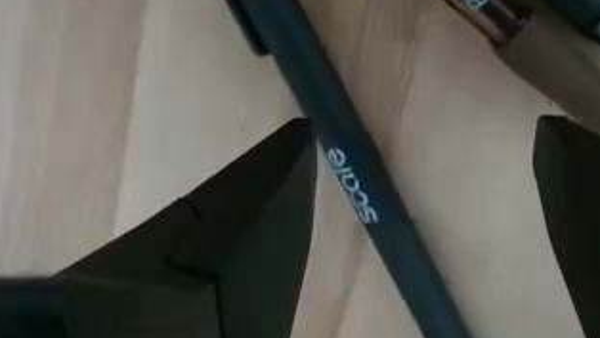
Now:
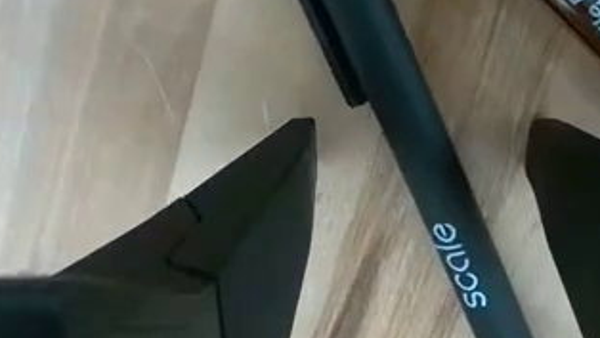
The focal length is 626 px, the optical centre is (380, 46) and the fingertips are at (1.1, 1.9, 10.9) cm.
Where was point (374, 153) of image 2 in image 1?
[277, 93]
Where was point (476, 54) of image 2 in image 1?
[358, 10]
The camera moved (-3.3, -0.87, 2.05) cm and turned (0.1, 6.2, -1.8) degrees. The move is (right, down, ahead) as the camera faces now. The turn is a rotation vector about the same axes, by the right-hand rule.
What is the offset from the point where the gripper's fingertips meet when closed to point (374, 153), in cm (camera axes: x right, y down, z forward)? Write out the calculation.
Same point in image 1: (277, 93)
Lens distortion: small
Without the rotation = (277, 93) rotated by (-0.1, -6.2, 1.8) degrees = (204, 91)
Parallax in x = 204 - 374 = -170 px
Pixels from centre = 204 - 380 = -176 px
Depth = (focal length * move right - pixels from centre * move ahead) / parallax = (626 * (-3.3) - (-176) * 2.05) / (-170) = (-2065.8 - (-360.8)) / (-170) = -1705 / (-170) = 10.0 cm
Right of the camera = (x - centre x) * depth / focal length = (374 - 380) * 10.0 / 626 = -0.1 cm
Down from the camera = (y - centre y) * depth / focal length = (153 - 46) * 10.0 / 626 = 1.7 cm
Offset = (right, down, depth) - fingertips = (-0.1, 1.7, 10.0) - (1.1, 1.9, 10.9) = (-1.2, -0.2, -0.9) cm
Between the fingers? yes
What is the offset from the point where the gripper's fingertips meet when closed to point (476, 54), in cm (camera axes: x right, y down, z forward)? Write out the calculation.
Same point in image 1: (358, 10)
Lens distortion: small
Without the rotation = (358, 10) rotated by (-0.1, -6.2, 1.8) degrees = (291, 9)
Parallax in x = 291 - 476 = -185 px
Pixels from centre = 291 - 380 = -89 px
Depth = (focal length * move right - pixels from centre * move ahead) / parallax = (626 * (-3.3) - (-89) * 2.05) / (-185) = (-2065.8 - (-182.45)) / (-185) = -1883.35 / (-185) = 10.2 cm
Right of the camera = (x - centre x) * depth / focal length = (476 - 380) * 10.2 / 626 = 1.6 cm
Down from the camera = (y - centre y) * depth / focal length = (54 - 46) * 10.2 / 626 = 0.1 cm
Offset = (right, down, depth) - fingertips = (1.6, 0.1, 10.2) - (1.1, 1.9, 10.9) = (0.5, -1.8, -0.7) cm
Between the fingers? no
